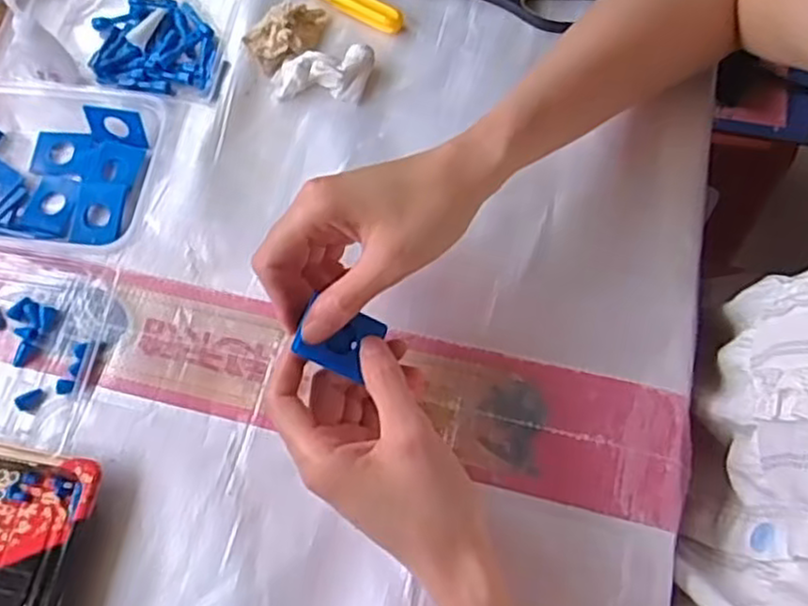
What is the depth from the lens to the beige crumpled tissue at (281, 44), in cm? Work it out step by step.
Opposite edges: (251, 55), (324, 9)
Real size across the view ≈ 6.2 cm
Size in pixels = √((324 − 251)² + (55 − 9)²) = 86 px
Focal length ≈ 720 px
Depth = focal length × real size / size in pixels = 720 × 6.2 / 86 = 51.9 cm
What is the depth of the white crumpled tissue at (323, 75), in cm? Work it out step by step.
Opposite edges: (275, 72), (370, 76)
Real size across the view ≈ 6.7 cm
Size in pixels = √((370 − 275)² + (76 − 72)²) = 95 px
Depth = focal length × real size / size in pixels = 720 × 6.7 / 95 = 50.8 cm
